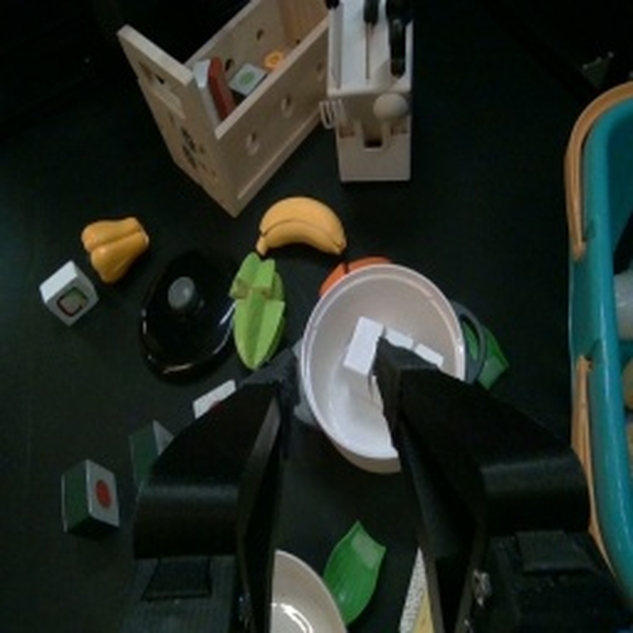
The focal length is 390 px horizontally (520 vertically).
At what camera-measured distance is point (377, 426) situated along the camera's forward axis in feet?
1.036

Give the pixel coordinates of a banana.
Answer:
(302, 228)

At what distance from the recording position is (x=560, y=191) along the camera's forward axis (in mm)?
385

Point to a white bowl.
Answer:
(354, 416)

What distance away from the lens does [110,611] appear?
0.990 ft

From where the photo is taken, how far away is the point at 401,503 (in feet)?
0.991

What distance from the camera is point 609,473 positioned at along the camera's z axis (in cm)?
18.5
